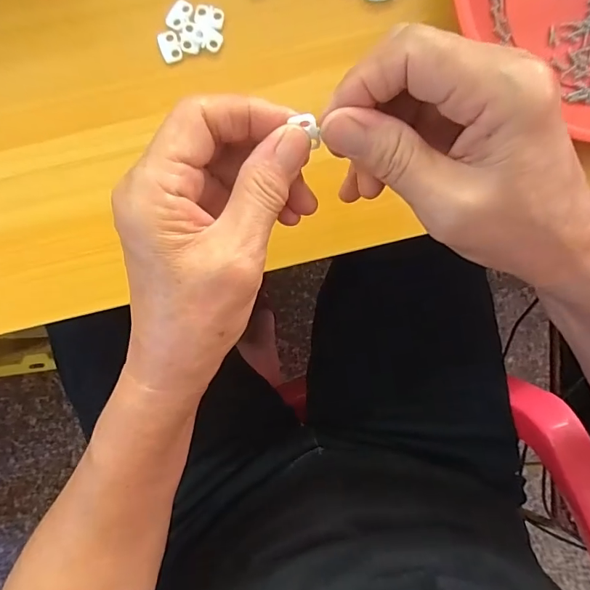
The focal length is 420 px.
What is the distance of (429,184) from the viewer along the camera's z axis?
16.8 cm

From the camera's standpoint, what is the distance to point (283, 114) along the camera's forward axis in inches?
6.86

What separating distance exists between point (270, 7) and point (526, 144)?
8.08 inches

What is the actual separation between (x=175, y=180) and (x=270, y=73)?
0.16 m

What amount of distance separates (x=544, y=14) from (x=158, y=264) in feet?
0.99

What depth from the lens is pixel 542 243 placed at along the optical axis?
171mm

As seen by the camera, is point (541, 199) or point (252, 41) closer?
point (541, 199)

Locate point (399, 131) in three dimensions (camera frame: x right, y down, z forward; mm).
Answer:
(41, -65, 170)

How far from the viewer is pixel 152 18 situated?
0.27 meters

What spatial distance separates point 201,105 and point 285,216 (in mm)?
63

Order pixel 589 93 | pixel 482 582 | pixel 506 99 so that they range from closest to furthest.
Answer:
pixel 506 99, pixel 482 582, pixel 589 93

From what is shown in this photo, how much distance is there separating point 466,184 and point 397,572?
9.56 inches

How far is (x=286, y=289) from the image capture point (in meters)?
0.80

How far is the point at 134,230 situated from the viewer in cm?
16.3

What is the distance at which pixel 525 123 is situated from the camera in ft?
0.50

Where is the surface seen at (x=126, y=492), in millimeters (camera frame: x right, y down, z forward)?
(-85, 99, 205)

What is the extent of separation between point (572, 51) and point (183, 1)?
0.26 m

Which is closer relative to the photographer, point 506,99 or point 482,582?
point 506,99

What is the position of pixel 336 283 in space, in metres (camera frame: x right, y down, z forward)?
(0.042, -0.012, 0.438)

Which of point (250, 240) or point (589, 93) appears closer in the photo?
point (250, 240)

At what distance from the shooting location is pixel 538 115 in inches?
5.93

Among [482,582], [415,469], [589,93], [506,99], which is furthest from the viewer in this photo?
[415,469]

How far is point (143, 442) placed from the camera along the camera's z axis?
0.19 metres
